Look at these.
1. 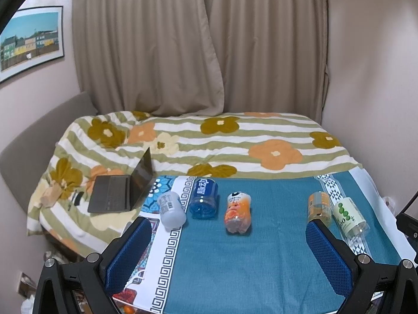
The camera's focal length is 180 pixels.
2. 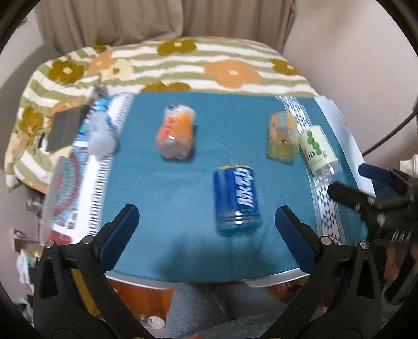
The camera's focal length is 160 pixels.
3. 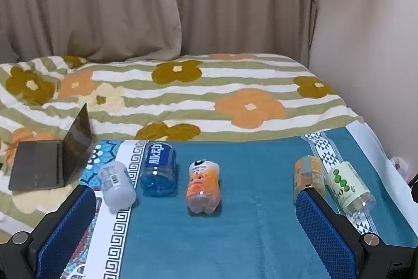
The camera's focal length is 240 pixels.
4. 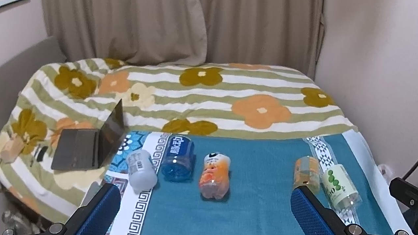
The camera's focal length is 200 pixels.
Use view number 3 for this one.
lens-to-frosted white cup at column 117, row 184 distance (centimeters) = 37.4
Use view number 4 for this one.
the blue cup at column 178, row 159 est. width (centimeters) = 6.6
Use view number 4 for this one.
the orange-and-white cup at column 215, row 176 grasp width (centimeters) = 5.4
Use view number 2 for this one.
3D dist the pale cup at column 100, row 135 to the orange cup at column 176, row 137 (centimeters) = 14.1
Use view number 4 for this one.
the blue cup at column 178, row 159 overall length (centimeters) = 10.2
